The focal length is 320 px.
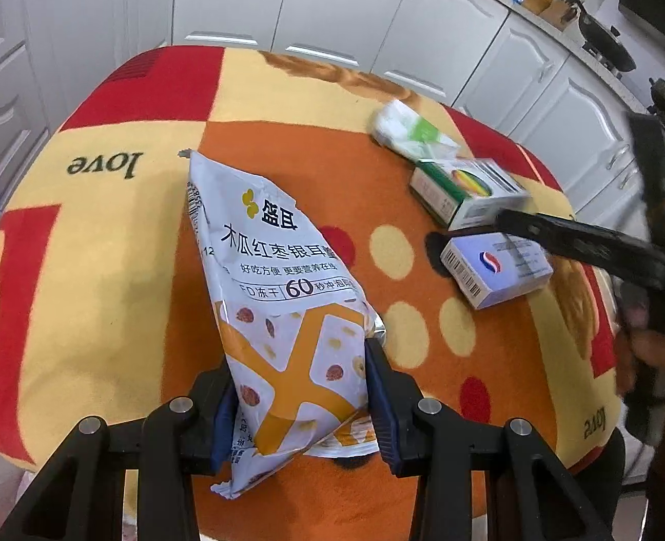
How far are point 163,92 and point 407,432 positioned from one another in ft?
0.93

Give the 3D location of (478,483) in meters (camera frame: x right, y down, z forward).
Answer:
(0.086, 0.120, 0.136)

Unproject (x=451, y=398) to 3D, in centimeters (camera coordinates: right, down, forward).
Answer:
(6.7, 7.1, 15.7)

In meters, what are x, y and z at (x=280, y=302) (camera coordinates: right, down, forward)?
(-0.017, 0.011, 0.104)

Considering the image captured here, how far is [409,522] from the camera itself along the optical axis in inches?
4.58

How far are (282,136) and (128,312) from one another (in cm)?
16.0

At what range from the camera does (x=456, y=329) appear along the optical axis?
7.13 inches

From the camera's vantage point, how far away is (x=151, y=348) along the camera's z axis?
0.407 ft

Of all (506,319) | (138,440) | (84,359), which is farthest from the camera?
(506,319)

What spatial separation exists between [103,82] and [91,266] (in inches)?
8.21

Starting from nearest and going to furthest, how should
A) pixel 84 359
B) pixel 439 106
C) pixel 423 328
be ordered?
pixel 84 359 < pixel 423 328 < pixel 439 106

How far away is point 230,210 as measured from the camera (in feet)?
0.38

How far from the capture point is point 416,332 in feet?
0.56

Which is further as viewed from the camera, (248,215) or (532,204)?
(532,204)

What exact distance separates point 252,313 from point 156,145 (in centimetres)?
15.9

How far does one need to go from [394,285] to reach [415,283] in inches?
0.59

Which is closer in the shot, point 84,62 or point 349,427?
point 349,427

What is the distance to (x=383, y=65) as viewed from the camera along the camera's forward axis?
3.968 ft

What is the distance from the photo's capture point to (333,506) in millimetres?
113

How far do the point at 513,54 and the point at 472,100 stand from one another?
34.0cm

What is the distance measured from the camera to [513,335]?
7.70 inches

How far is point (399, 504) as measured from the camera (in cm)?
12.0

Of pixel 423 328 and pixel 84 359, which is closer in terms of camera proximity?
pixel 84 359
